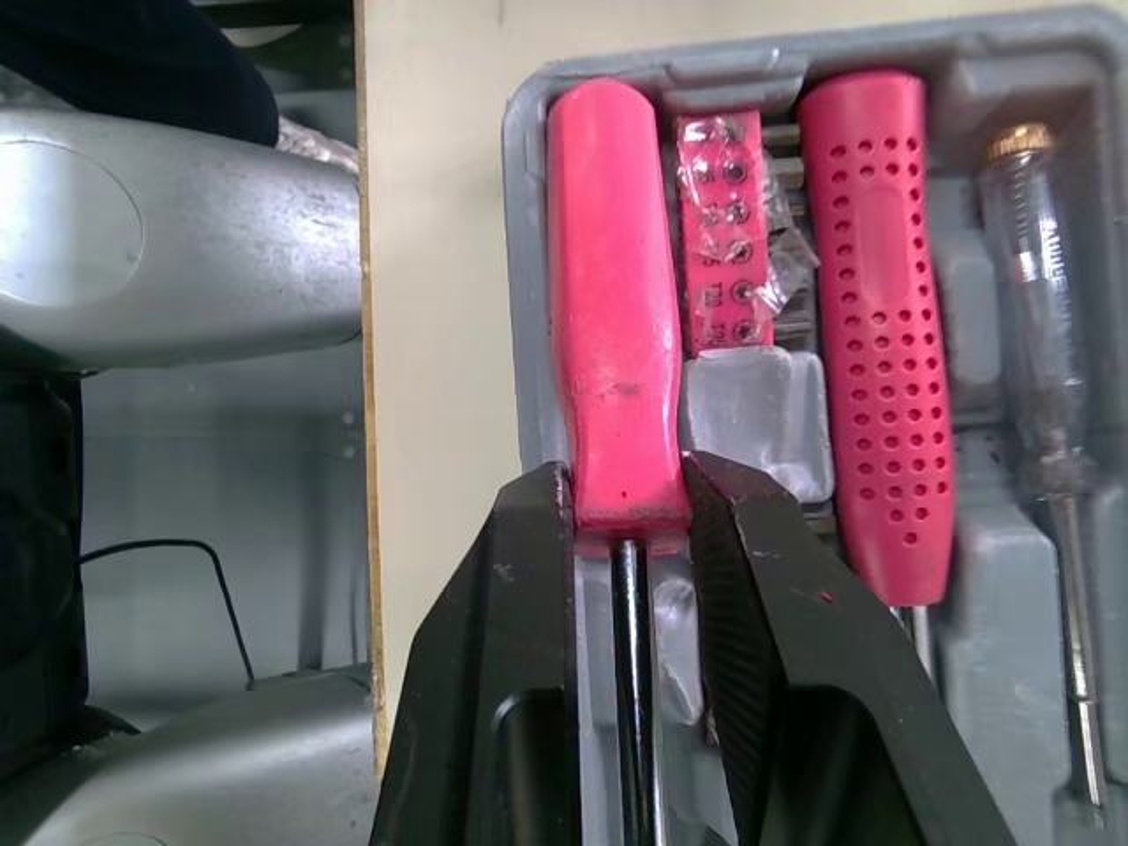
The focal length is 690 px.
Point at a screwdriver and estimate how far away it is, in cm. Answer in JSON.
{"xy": [617, 335], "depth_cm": 10.6}
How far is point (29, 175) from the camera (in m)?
0.250
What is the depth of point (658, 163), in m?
0.125
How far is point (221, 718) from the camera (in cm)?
29.4
